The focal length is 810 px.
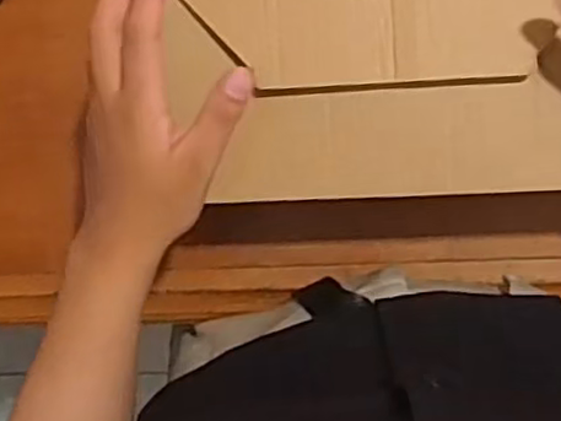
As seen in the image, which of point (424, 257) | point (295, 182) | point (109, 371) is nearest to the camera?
point (109, 371)

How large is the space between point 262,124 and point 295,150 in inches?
0.92

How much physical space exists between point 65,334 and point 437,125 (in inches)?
8.83

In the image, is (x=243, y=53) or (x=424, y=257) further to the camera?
(x=424, y=257)

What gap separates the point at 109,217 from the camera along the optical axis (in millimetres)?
403

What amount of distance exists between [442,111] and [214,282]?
210 mm

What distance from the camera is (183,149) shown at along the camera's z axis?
395 mm

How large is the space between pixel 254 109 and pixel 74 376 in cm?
16.6

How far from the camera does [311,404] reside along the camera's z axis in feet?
1.22

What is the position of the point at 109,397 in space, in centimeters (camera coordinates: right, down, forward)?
(-8.5, 9.3, 40.6)

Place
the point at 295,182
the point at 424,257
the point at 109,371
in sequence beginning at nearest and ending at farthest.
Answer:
the point at 109,371, the point at 295,182, the point at 424,257

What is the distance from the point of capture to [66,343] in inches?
15.92

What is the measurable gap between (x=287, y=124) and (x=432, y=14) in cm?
9.6

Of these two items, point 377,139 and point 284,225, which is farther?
point 284,225

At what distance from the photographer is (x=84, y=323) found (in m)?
0.41

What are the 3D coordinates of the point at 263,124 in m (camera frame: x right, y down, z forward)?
(-0.009, -0.047, 0.439)

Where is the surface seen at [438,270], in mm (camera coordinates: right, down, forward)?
(104, 39, 540)

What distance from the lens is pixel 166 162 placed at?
15.56 inches

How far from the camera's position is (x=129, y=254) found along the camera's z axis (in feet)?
1.33

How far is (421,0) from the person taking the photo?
0.43 m

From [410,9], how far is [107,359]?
9.38 inches

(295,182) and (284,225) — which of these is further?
(284,225)

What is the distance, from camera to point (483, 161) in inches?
17.59
